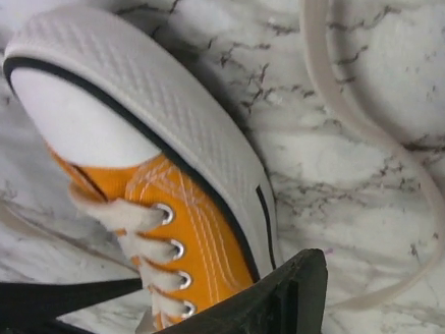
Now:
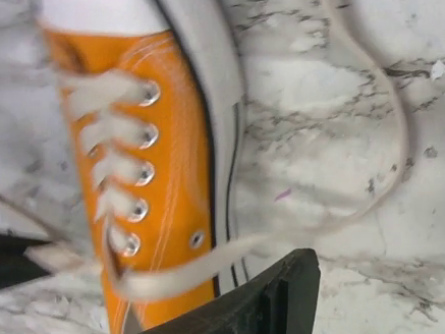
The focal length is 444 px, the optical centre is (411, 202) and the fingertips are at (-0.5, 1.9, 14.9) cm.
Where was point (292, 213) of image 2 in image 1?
[338, 267]
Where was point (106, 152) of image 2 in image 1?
[143, 261]
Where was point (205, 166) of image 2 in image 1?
[238, 255]
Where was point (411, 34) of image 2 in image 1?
[434, 107]
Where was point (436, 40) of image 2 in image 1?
out of view
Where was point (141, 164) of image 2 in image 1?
[176, 274]
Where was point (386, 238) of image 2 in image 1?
[437, 293]
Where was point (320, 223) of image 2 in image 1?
[367, 277]
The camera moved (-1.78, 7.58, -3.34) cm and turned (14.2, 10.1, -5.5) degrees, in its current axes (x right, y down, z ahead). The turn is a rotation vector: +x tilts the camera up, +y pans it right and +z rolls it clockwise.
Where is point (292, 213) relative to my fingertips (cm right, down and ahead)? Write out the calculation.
Same point in image 1: (338, 267)
Lens distortion: small
Corrected for the turn = (338, 267) rotated by (-14.2, -10.1, 5.5) degrees = (233, 380)
Parallax in y = 380 − 213 = 167 px
Pixels from centre = 380 − 202 = 178 px
Depth = (focal length × move down − pixels from centre × move ahead) / parallax = (444 × 7.58 − 178 × (-3.34)) / 167 = (3365.52 − (-594.52)) / 167 = 3960.04 / 167 = 23.7 cm
Right of the camera = (x − centre x) × depth / focal length = (292 − 411) × 23.7 / 444 = -6.4 cm
Down from the camera = (y − centre y) × depth / focal length = (213 − 202) × 23.7 / 444 = 0.6 cm
From the fingertips = (right, down, depth) − fingertips = (-6.4, 0.6, 23.7) − (-0.5, 1.9, 14.9) = (-5.9, -1.3, 8.8) cm
If I closed now, would that point be between the fingertips? no
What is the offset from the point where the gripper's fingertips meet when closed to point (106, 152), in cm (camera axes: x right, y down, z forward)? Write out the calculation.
Same point in image 1: (143, 261)
Lens distortion: small
Corrected for the turn = (143, 261) rotated by (-14.2, -10.1, 5.5) degrees = (-13, 360)
Parallax in y = 360 − 152 = 208 px
Pixels from centre = 360 − 202 = 158 px
Depth = (focal length × move down − pixels from centre × move ahead) / parallax = (444 × 7.58 − 158 × (-3.34)) / 208 = (3365.52 − (-527.72)) / 208 = 3893.24 / 208 = 18.7 cm
Right of the camera ≈ -13.0 cm
Down from the camera ≈ -2.1 cm
From the fingertips = (right, down, depth) − fingertips = (-13.0, -2.1, 18.7) − (-0.5, 1.9, 14.9) = (-12.5, -4.0, 3.8) cm
If I closed now, would that point be between the fingertips? no
